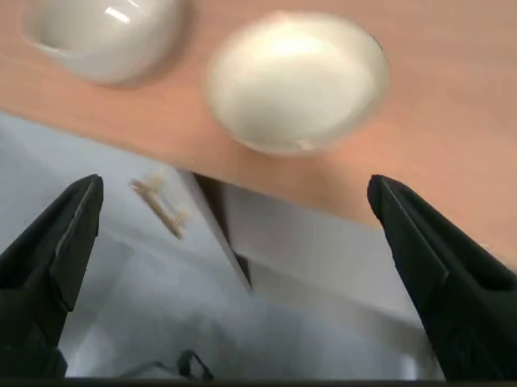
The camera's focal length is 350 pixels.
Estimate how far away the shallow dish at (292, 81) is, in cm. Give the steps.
Actual span: about 14.7 cm
Edges: (235, 139), (351, 22)
Span in the image = sqrt((351 - 235)^2 + (139 - 22)^2) = 165 px
Depth = focal length * actual span / span in the image = 350 * 14.7 / 165 = 31.2 cm
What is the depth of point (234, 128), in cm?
30.4
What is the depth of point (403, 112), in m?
0.291
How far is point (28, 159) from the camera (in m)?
0.661
